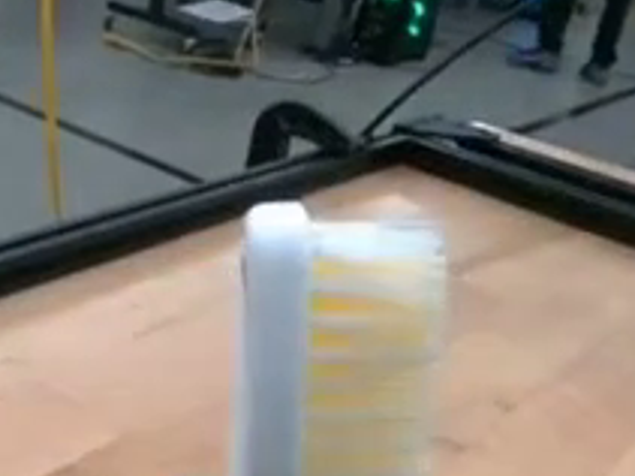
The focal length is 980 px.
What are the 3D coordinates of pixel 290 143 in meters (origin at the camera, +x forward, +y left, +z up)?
(0.716, 0.023, 0.067)

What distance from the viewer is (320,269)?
0.09 metres

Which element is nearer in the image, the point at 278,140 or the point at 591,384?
the point at 591,384

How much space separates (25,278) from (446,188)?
0.35 metres

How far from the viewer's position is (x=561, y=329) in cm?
53.2

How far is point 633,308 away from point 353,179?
8.08 inches

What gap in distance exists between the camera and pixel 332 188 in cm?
67.1

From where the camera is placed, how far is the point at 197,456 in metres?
0.36

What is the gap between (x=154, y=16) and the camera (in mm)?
4609

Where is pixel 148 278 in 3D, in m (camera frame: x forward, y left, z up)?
(0.493, 0.087, -0.021)

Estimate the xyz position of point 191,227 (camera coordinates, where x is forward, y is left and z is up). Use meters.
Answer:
(0.558, 0.073, 0.006)

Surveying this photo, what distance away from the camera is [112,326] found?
0.44 metres

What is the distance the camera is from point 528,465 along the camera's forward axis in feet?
1.33

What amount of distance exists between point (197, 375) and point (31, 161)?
2786 mm

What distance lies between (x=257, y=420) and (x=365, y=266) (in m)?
0.02

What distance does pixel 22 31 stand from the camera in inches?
180.35

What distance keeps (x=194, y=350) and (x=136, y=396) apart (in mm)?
50

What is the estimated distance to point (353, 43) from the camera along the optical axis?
4980mm

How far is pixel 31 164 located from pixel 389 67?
2374 mm
